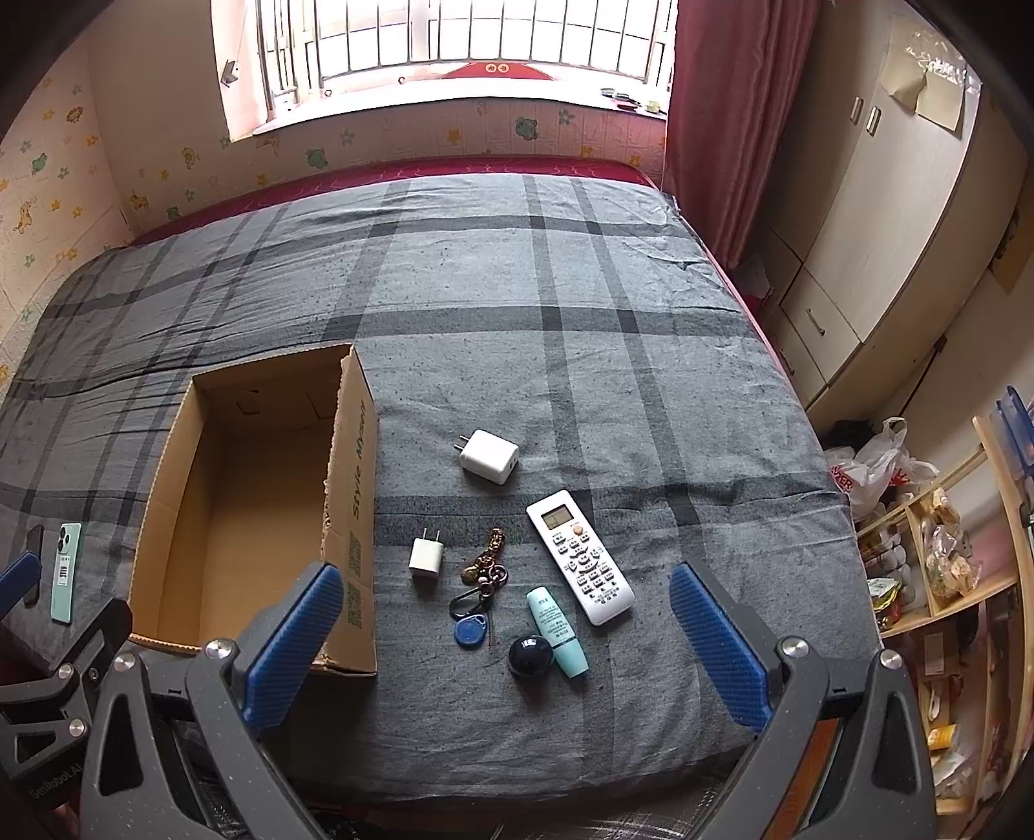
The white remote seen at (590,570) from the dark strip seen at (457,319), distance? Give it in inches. 15.1in
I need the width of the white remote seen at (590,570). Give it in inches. 1.8in
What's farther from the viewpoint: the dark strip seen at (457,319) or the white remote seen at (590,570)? the dark strip
